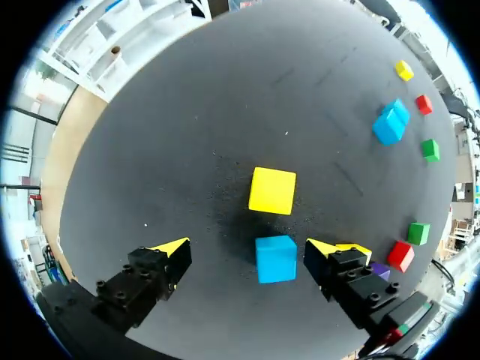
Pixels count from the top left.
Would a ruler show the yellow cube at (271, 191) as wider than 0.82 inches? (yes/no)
Yes
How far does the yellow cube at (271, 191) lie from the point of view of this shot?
4.3 inches
